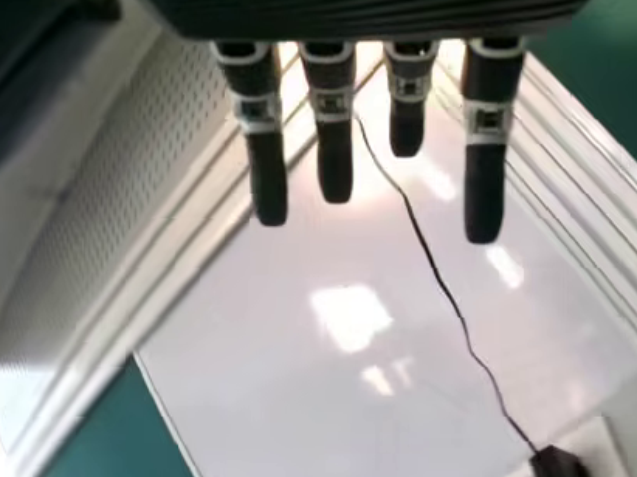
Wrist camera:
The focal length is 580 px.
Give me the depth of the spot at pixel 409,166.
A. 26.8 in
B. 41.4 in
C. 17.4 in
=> A. 26.8 in
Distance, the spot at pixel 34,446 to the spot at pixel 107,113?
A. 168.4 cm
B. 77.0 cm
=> B. 77.0 cm
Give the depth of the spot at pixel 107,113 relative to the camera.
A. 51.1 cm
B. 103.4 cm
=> B. 103.4 cm
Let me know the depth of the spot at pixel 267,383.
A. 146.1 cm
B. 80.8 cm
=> B. 80.8 cm
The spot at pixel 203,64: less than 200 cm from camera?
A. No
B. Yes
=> B. Yes
